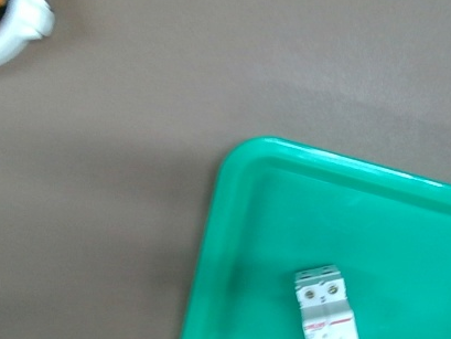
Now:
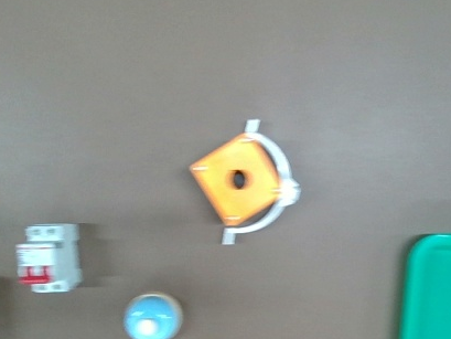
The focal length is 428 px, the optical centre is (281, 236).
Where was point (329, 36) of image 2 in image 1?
out of view
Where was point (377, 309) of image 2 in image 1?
[169, 246]
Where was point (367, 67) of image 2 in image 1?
out of view
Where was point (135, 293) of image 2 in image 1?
out of view
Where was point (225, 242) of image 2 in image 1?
out of view
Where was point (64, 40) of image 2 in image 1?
out of view
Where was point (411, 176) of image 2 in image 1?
[252, 33]
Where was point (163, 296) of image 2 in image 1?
out of view
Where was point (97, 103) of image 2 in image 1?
out of view
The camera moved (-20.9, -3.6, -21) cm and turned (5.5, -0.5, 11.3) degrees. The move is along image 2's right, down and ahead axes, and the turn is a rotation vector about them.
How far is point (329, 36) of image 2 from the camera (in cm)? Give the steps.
In image 1: out of view, so can't triangulate
Depth by eye ≈ 50.6 cm
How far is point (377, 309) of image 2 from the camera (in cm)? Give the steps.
In image 1: (169, 246)
Lens distortion: small
With the camera's turn undone = (169, 246) rotated by (-5.5, 0.5, -11.3) degrees = (180, 309)
Parallax in x = 180 - 377 = -197 px
Pixels from centre = 180 - 281 = -101 px
Depth = (focal length · move right - pixels from centre · move ahead) / parallax = (428 · (-20.9) - (-101) · (-21)) / (-197) = (-8945.2 - 2121) / (-197) = -11066.2 / (-197) = 56.2 cm
